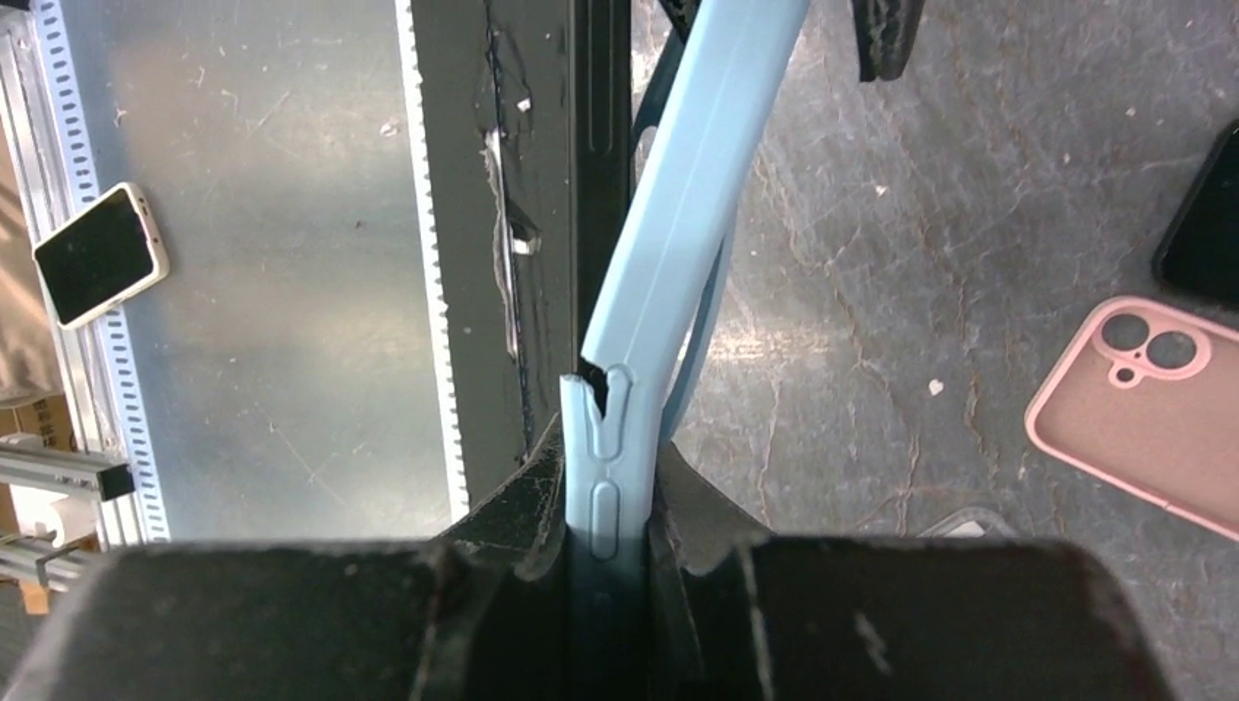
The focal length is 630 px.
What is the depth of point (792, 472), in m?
0.340
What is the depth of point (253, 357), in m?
0.493
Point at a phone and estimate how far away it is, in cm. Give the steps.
Pixel: (101, 259)
Edge pixels: (75, 216), (123, 298)
Span in the image = √((123 − 75)² + (298 − 216)²) = 95 px
Real span ≈ 8.2 cm
Distance = focal length × real span / span in the image = 630 × 8.2 / 95 = 54.4 cm
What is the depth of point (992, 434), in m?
0.298
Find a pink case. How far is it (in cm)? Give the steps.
Pixel: (1133, 419)
Edge pixels: (1126, 490), (1200, 319)
Span in the image = √((1200 − 1126)² + (490 − 319)²) = 186 px
Real span ≈ 7.9 cm
Distance = focal length × real span / span in the image = 630 × 7.9 / 186 = 26.8 cm
